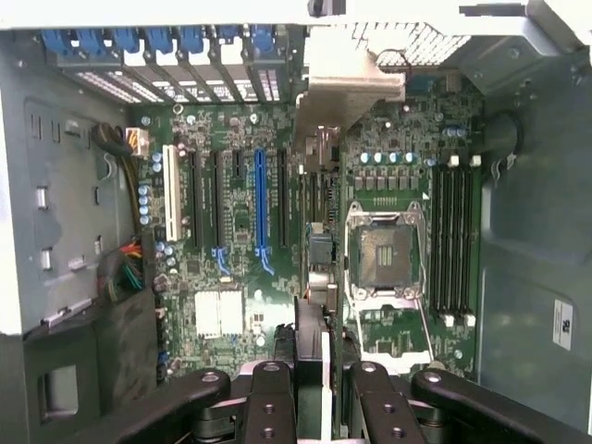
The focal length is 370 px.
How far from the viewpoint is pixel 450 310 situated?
1.133ft

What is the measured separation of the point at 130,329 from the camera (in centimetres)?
28.0

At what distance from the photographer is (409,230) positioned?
34.1 centimetres

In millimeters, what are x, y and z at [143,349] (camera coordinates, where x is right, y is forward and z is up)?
(-126, 302, -103)

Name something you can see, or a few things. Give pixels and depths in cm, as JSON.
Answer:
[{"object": "gpu", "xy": [313, 344], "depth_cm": 12.5}, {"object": "motherboard", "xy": [232, 240], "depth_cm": 34.3}, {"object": "processor socket", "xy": [384, 255], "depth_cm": 34.4}]

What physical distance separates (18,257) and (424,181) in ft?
1.03

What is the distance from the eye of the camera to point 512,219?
29.5 cm

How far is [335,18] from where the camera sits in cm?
18.4

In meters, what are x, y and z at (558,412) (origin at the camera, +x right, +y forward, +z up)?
(0.172, 0.235, -0.121)

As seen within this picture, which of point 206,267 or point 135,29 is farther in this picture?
point 206,267

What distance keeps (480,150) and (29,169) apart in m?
0.35

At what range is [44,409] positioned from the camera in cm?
21.6

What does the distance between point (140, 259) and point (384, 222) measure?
224mm

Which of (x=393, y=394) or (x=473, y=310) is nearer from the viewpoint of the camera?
(x=393, y=394)

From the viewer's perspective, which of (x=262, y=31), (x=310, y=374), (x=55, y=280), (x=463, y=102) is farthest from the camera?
(x=463, y=102)

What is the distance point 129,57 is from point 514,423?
25.9 cm

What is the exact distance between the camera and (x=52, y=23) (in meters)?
0.18

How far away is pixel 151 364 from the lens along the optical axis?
319 millimetres
